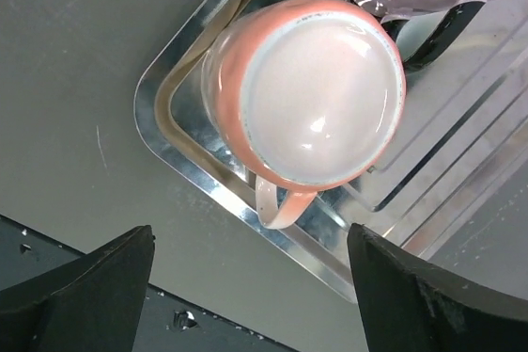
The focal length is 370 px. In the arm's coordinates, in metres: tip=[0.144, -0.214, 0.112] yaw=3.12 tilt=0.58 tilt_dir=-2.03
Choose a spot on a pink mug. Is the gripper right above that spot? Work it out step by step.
Pink mug: pixel (317, 91)
Spot straight below the gripper: (210, 166)
Error right in the image: about 0.032 m
Error up in the image: about 0.054 m
Image right, in the arm's axes = (cos(yaw), sin(yaw)) = (cos(3.12), sin(3.12)) = (-1.000, 0.022)
Image up, in the arm's axes = (-sin(yaw), cos(yaw)) = (-0.022, -1.000)
Move = error right * image right + error up * image up = 0.032 * (-1.000, 0.022) + 0.054 * (-0.022, -1.000) = (-0.033, -0.053) m
Goal = tip + move = (0.144, -0.214) + (-0.033, -0.053) = (0.111, -0.267) m
Distance to move = sqrt((-0.033)^2 + (-0.053)^2) = 0.062 m
Lined up (within 0.02 m)? 0.062 >= 0.02, so no
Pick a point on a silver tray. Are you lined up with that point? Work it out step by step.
Silver tray: pixel (166, 138)
Spot straight below the gripper: (210, 166)
Error right in the image: about -0.025 m
Error up in the image: about 0.020 m
Image right, in the arm's axes = (cos(yaw), sin(yaw)) = (cos(3.12), sin(3.12)) = (-1.000, 0.022)
Image up, in the arm's axes = (-sin(yaw), cos(yaw)) = (-0.022, -1.000)
Move = error right * image right + error up * image up = -0.025 * (-1.000, 0.022) + 0.020 * (-0.022, -1.000) = (0.025, -0.021) m
Goal = tip + move = (0.144, -0.214) + (0.025, -0.021) = (0.169, -0.235) m
Distance to move = sqrt(0.025^2 + (-0.021)^2) = 0.033 m
Lined up (within 0.02 m)? 0.033 >= 0.02, so no
